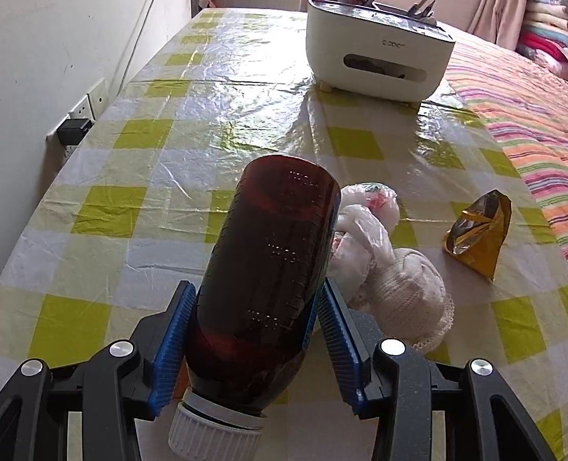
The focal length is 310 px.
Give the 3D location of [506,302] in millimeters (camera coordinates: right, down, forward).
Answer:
(191, 63, 214)

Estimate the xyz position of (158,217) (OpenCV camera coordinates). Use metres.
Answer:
(-0.097, -0.010, 0.231)

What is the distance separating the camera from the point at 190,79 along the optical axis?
0.389 m

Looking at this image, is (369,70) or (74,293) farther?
(369,70)

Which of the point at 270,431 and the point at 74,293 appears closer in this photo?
the point at 270,431

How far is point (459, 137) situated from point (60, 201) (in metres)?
0.477

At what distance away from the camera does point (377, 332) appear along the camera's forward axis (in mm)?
90

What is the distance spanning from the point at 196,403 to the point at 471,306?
0.706 ft

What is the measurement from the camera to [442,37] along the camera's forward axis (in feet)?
1.032

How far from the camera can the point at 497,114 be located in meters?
0.467

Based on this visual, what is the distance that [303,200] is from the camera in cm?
10.6

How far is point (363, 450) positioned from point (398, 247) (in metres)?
0.154

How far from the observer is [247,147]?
0.299 m

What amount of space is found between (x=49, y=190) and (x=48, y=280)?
0.102 m

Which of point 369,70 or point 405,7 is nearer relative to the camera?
point 369,70

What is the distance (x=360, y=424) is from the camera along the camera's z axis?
6.05 inches

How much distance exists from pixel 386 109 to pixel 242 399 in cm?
40.1

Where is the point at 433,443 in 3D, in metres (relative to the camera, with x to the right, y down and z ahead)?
(0.095, 0.132, 0.145)

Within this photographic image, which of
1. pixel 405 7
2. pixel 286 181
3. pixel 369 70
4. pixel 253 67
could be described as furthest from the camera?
pixel 405 7

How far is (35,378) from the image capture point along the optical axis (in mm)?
55

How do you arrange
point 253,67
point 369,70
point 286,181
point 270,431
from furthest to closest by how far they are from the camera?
point 253,67, point 369,70, point 270,431, point 286,181

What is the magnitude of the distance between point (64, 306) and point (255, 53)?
0.478 m

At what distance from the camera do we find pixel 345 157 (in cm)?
30.6
